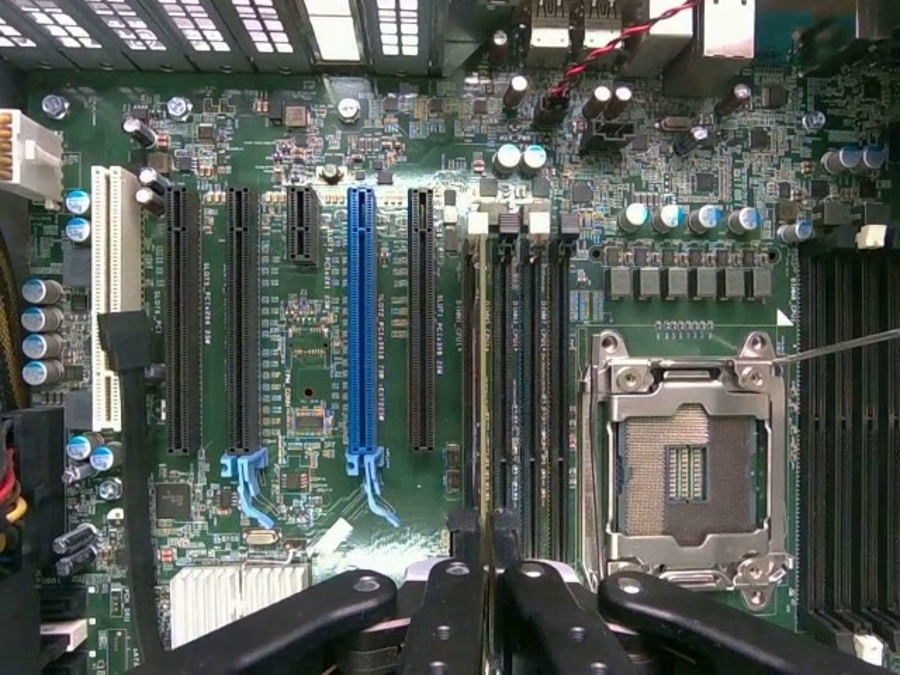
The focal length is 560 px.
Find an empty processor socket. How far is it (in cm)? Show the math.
Position in the image: (689, 450)
Opposite edges: (602, 469), (787, 471)
Size in pixels = √((787 − 602)² + (471 − 469)²) = 185 px
Real size ≈ 7.0 cm
Distance = focal length × real size / size in pixels = 560 × 7.0 / 185 = 21.2 cm
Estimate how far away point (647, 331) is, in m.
0.201
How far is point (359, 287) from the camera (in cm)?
18.9
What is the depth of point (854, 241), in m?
0.187
